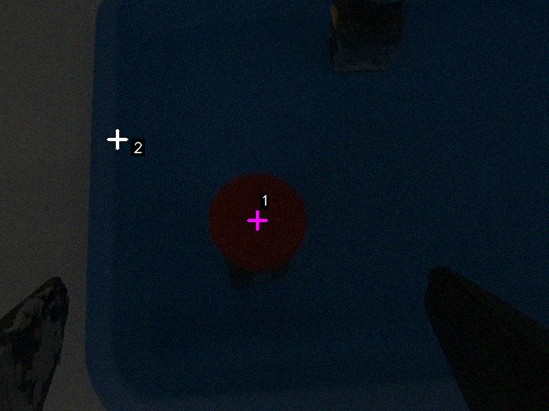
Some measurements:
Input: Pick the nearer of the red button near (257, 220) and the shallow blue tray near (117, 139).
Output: red button
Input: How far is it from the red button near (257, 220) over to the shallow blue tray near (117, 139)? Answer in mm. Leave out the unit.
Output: 106
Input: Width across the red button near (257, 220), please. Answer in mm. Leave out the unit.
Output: 37
